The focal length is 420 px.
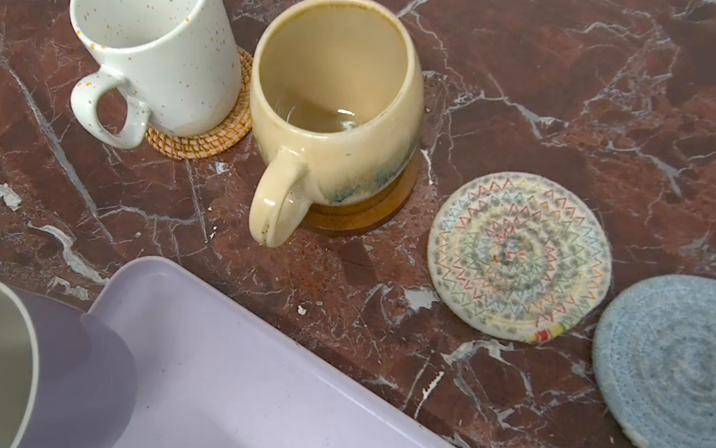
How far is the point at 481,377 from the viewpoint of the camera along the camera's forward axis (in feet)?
0.861

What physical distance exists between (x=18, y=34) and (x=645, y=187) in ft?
1.755

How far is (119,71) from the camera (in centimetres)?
23.9

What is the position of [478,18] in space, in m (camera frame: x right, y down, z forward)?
(0.090, -0.148, 0.361)

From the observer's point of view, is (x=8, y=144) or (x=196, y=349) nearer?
(x=196, y=349)

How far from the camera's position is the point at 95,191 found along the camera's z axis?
307 millimetres

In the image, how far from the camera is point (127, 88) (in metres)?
0.251

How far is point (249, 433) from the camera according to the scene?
24.3 centimetres

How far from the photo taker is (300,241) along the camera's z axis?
0.962 feet

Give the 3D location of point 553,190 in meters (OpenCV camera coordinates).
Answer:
(0.123, -0.019, 0.299)

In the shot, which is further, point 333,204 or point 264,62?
point 333,204

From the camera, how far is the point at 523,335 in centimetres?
26.5

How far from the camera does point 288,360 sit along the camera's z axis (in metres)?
0.259

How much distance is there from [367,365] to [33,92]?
1.197 feet

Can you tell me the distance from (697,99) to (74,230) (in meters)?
0.456

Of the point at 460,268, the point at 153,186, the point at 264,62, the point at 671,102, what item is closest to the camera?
the point at 264,62

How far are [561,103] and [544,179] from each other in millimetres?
64

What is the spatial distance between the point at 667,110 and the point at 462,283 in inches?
7.27

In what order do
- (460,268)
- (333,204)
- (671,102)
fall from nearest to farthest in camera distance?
1. (333,204)
2. (460,268)
3. (671,102)

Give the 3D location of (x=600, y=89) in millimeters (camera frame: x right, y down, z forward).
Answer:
(167, -86, 336)

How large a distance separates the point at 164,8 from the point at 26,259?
0.207m

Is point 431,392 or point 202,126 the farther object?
point 202,126

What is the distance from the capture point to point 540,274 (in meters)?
0.280
